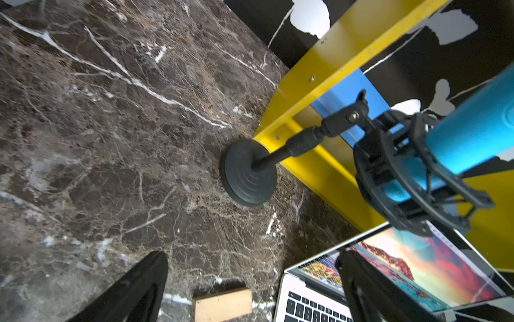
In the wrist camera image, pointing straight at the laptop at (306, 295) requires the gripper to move down.
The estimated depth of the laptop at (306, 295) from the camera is 294 millimeters.
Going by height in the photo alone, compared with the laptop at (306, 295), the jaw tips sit higher.
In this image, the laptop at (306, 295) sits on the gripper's right.
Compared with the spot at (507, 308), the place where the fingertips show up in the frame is higher.
